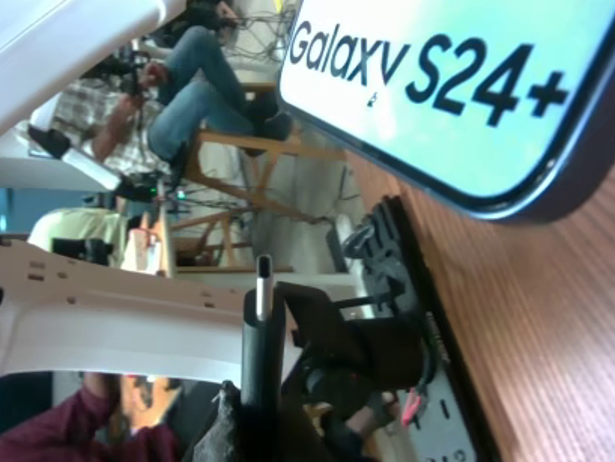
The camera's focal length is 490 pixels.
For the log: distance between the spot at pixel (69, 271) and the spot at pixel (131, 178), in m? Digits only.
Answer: 1.682
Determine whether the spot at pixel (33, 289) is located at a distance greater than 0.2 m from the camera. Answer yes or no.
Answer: yes
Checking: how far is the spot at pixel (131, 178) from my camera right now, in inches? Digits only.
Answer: 72.7
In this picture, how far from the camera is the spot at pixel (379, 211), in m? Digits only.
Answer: 0.498
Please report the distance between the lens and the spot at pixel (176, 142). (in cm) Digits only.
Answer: 177.4
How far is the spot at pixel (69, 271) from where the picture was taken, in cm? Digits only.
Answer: 27.2
